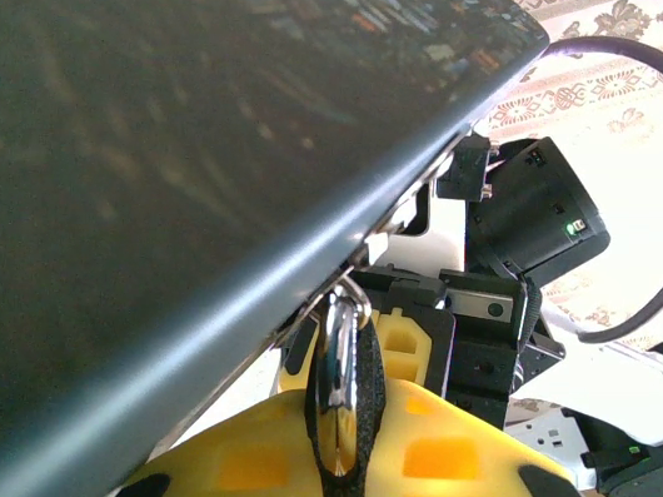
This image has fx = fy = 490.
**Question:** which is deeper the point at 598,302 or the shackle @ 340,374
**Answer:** the point at 598,302

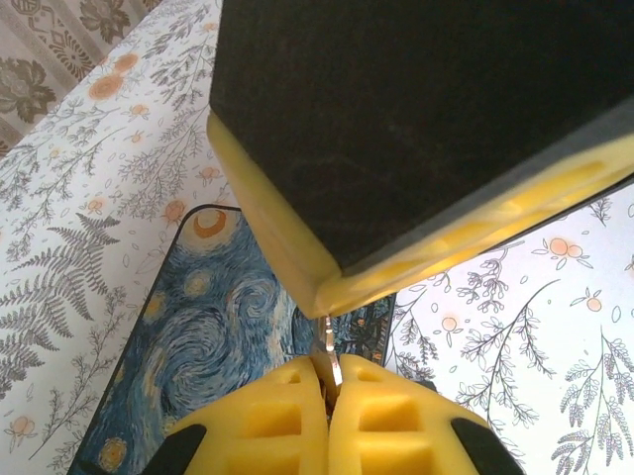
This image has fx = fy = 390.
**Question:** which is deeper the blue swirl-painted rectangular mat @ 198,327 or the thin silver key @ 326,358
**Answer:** the blue swirl-painted rectangular mat

